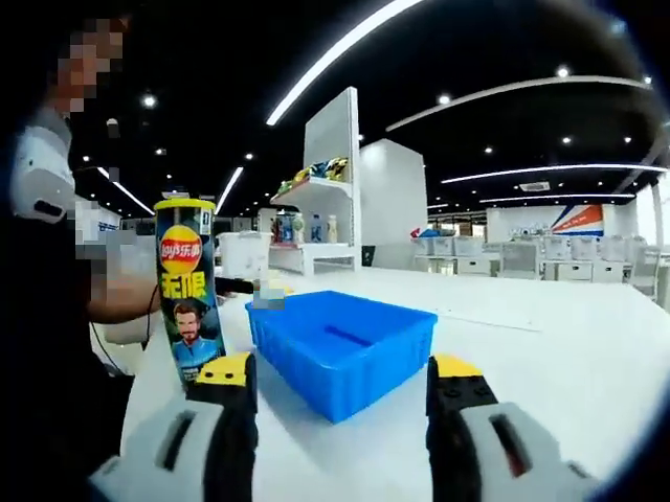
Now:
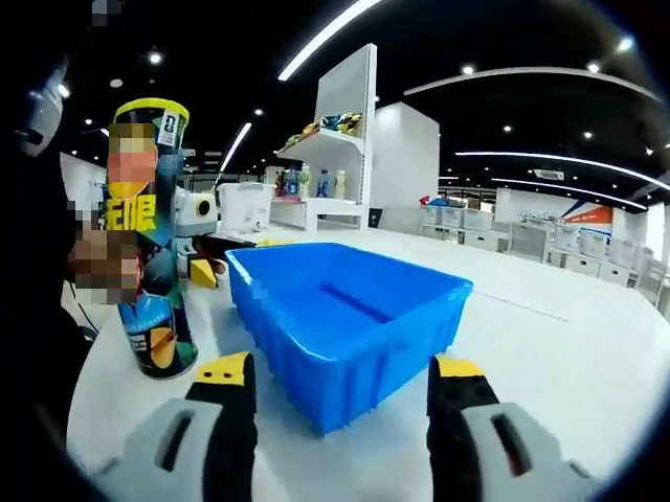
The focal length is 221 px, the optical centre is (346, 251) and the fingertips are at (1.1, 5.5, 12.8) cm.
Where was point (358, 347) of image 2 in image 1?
[352, 360]
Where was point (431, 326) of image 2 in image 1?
[403, 348]
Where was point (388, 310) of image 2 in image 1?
[377, 341]
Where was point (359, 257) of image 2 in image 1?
[353, 302]
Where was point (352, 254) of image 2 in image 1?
[345, 300]
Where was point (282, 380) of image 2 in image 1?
[302, 394]
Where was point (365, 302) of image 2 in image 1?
[359, 337]
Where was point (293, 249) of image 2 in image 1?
[297, 300]
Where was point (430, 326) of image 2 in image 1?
[402, 348]
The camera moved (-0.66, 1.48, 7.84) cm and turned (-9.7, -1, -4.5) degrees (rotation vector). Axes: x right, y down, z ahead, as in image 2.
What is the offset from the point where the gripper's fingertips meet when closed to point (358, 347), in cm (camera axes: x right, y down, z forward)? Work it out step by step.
Same point in image 1: (352, 360)
Lens distortion: too large to triangulate
Estimated depth ≈ 9.1 cm
Right of the camera ≈ 0.5 cm
Down from the camera ≈ 4.2 cm
From the fingertips = (right, down, depth) - fingertips = (0.5, 4.2, 9.1) - (1.1, 5.5, 12.8) = (-0.6, -1.3, -3.7) cm
Between the fingers? maybe
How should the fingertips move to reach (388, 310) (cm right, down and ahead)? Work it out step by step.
Same point in image 1: (377, 341)
Lens distortion: small
With the camera's turn undone = (377, 341) rotated by (9.7, 1, 4.5) degrees = (374, 302)
Disparity in x = 374 - 388 = -14 px
Pixels from centre = 374 - 346 = 28 px
Depth = (focal length · move right - pixels from centre · move ahead) / disparity = (221 · (-0.66) - 28 · 7.84) / (-14) = (-145.86 - 219.52) / (-14) = -365.38 / (-14) = 26.1 cm
Right of the camera ≈ 5.2 cm
Down from the camera ≈ 7.2 cm
From the fingertips = (right, down, depth) - fingertips = (5.2, 7.2, 26.1) - (1.1, 5.5, 12.8) = (4.1, 1.7, 13.3) cm
Between the fingers? no
